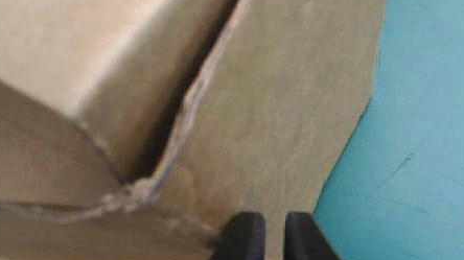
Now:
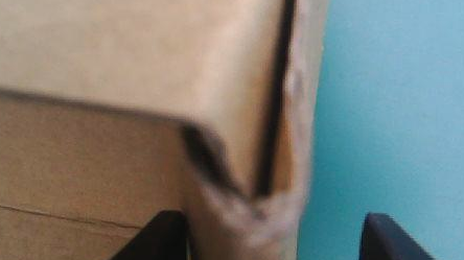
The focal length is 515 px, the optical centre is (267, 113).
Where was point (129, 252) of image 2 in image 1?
on the gripper
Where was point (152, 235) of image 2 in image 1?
on the gripper
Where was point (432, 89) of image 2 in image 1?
out of view
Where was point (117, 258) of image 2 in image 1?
on the gripper
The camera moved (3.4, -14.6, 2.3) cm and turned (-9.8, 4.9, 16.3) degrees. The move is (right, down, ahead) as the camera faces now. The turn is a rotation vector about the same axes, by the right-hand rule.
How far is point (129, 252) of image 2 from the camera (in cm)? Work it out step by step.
Match in image 1: it moves with the camera, so can't triangulate
Depth ≈ 9.7 cm
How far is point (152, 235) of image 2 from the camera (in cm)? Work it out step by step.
Match in image 1: it moves with the camera, so can't triangulate
Depth ≈ 10.3 cm
